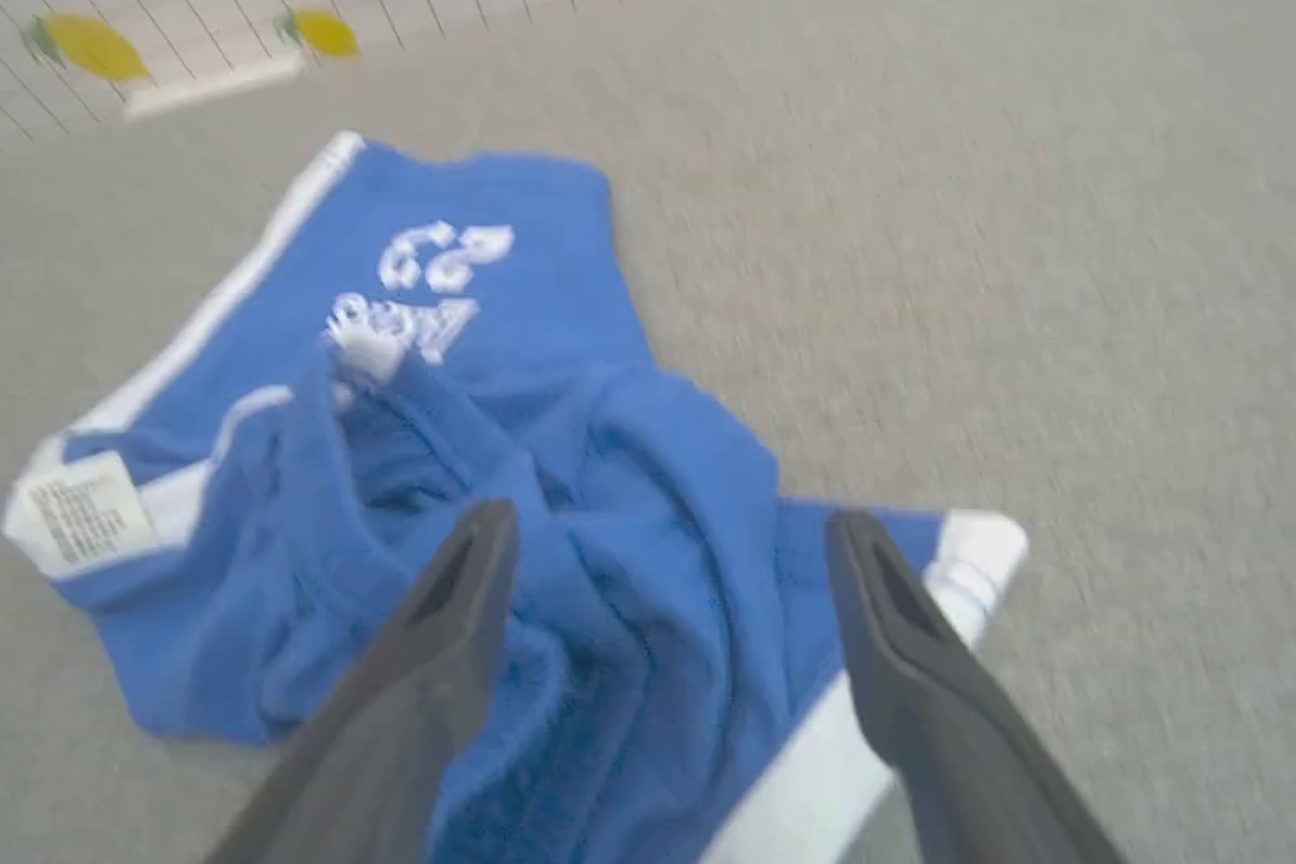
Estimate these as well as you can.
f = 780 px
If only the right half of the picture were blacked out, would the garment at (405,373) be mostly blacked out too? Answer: No.
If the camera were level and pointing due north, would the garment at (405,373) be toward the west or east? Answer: West.
